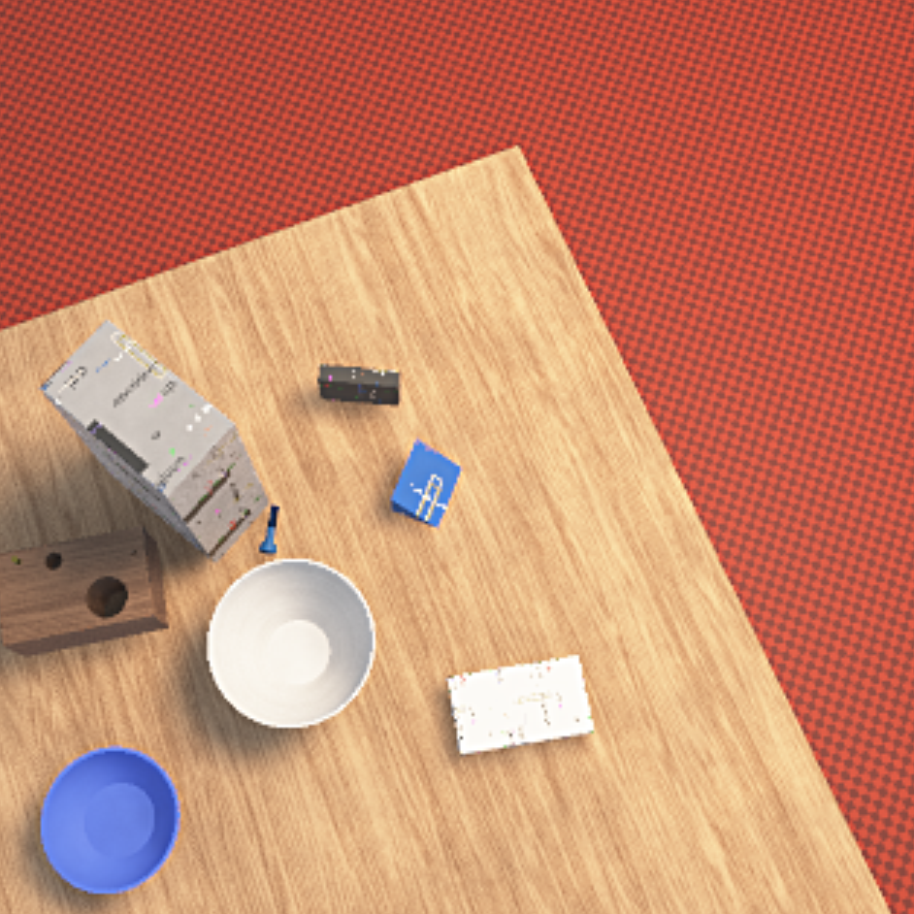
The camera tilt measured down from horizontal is 73 degrees.
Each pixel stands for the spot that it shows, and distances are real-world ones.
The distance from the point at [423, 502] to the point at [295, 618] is 15 centimeters.
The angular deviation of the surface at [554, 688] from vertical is 90 degrees.
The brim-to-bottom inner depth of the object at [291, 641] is 6 centimeters.
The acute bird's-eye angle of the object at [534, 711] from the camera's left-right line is 10 degrees.
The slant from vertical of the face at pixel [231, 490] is 0 degrees.
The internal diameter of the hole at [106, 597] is 3 centimeters.
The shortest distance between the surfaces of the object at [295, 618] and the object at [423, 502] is 8 centimeters.
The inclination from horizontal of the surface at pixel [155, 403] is 0 degrees.
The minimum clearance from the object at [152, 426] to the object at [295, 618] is 4 centimeters.
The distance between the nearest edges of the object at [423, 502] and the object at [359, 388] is 5 centimeters.
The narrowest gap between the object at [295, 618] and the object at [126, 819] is 8 centimeters.
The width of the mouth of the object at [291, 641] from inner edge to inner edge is 13 centimeters.
